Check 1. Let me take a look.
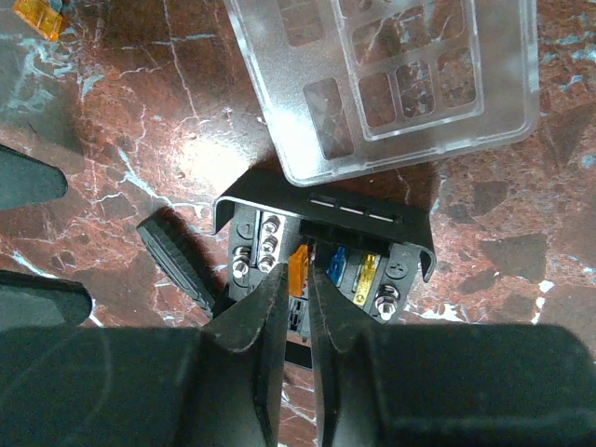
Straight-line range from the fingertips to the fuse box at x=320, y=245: 1.7 cm.
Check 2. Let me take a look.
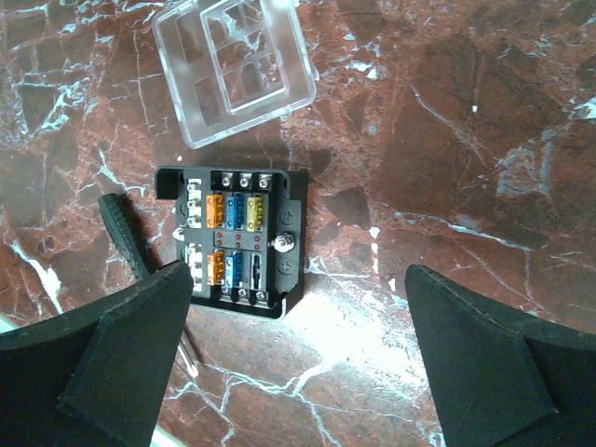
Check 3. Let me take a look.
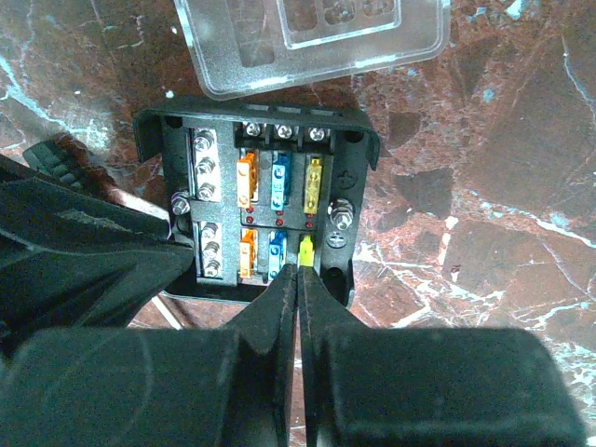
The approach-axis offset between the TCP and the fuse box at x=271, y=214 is 2.0 cm.
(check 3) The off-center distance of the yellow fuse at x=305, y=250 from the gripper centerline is 0.8 cm right.
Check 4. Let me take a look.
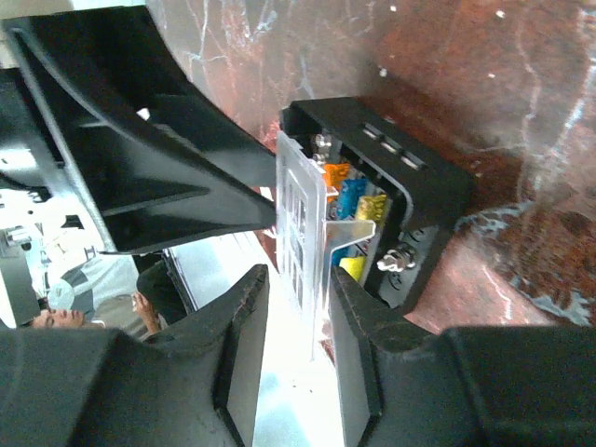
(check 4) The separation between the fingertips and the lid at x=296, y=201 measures 3.1 cm.
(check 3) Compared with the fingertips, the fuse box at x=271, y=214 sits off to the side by 0.6 cm left.
